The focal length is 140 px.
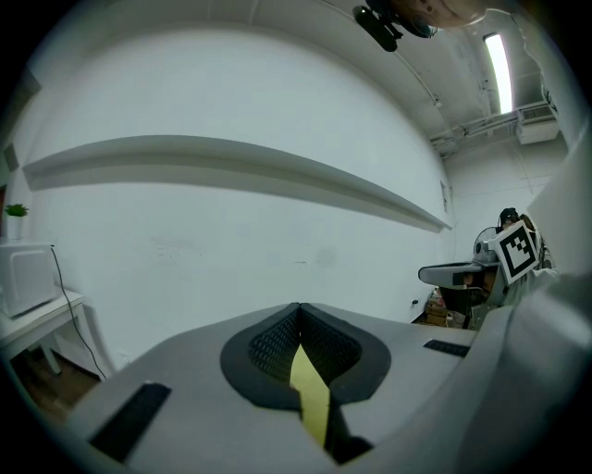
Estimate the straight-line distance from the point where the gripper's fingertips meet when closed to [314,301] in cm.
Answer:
74.6

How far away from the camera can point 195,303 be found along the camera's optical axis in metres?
0.521

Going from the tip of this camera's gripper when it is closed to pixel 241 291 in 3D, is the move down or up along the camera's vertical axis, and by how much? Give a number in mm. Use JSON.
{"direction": "down", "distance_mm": 206}

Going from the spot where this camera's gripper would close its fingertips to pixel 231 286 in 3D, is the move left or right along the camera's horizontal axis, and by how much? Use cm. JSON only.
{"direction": "left", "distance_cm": 30.7}

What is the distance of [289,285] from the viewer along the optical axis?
70.8 centimetres

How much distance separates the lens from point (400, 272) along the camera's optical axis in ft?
3.908

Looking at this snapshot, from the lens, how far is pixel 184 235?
1.686ft

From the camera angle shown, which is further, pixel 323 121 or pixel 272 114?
pixel 323 121

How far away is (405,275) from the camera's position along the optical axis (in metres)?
1.240

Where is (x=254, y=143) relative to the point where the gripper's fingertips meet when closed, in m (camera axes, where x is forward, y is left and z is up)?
(0.374, 0.173, 0.422)

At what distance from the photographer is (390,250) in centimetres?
109.5

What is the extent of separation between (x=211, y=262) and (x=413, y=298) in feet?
7.097

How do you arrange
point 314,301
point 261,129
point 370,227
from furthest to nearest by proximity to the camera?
1. point 370,227
2. point 314,301
3. point 261,129

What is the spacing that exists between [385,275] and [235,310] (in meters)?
1.160

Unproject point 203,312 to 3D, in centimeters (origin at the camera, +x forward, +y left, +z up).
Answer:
(53.2, 43.4, -35.5)

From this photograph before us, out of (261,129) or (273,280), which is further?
(273,280)

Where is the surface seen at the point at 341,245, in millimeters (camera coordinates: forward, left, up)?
(853, -286, -59)

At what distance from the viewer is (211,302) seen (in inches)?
21.71

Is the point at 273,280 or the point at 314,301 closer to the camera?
the point at 273,280

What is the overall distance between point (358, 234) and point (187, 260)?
0.999 m

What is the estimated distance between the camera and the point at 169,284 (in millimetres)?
477

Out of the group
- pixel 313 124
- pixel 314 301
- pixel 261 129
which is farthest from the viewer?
pixel 314 301

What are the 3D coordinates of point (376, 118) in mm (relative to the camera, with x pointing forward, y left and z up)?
(856, -662, 986)

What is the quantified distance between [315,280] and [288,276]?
0.573 feet

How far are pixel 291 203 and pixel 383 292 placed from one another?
1.088m

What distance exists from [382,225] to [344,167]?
64.7 cm

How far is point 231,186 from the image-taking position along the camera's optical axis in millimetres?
599
